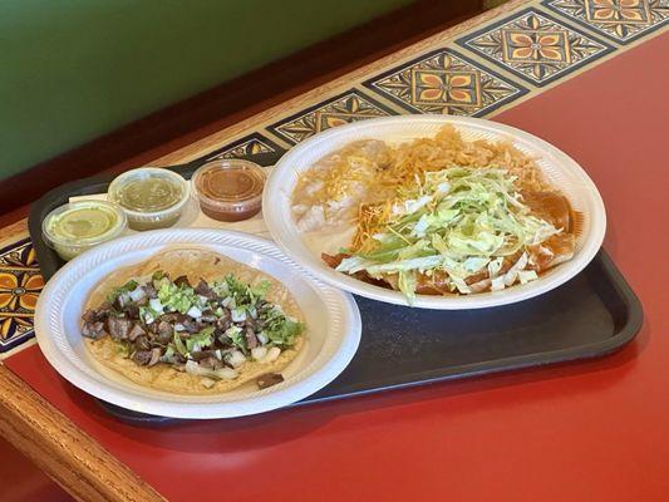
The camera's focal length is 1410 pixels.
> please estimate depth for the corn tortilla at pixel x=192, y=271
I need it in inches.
40.5 inches
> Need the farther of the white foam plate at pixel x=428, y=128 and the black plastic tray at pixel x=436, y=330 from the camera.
the white foam plate
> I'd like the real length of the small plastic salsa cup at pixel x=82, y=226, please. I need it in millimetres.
64 millimetres
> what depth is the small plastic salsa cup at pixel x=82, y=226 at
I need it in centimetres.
106.6 centimetres
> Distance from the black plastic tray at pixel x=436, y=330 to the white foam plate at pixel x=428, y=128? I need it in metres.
0.222 metres
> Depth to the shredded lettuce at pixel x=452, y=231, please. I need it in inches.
41.3 inches
